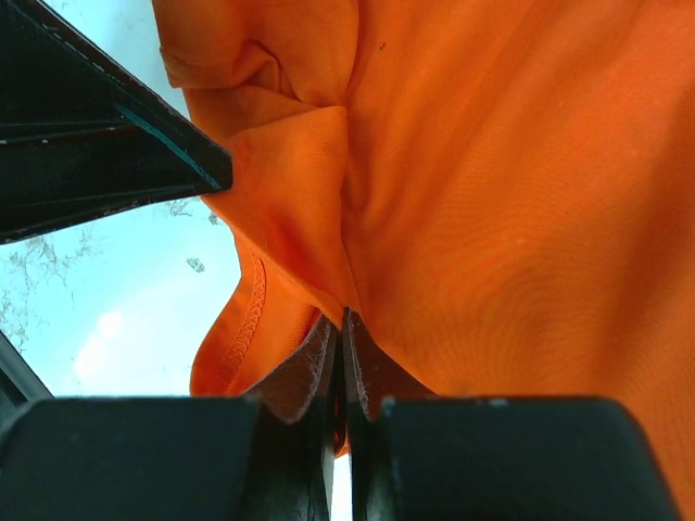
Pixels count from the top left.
(1) Along the viewing direction, how far away is the shirt at pixel <521, 217>? Measure in cm.
Solution: 14.9
(2) Along the viewing direction, how far away is the surface at <521, 338>? Measure in cm.
Solution: 15.6
(3) Along the viewing direction, how far away is the surface at <534, 56>? Measure in cm.
Solution: 13.9
(4) Along the viewing direction, how far away is the surface at <545, 203>? Measure in cm.
Solution: 14.6
(5) Along the viewing direction, how far away is the surface at <251, 169>? Measure in cm.
Solution: 15.7
(6) Along the viewing direction, how far away is the surface at <149, 24>? Measure in cm.
Solution: 19.7
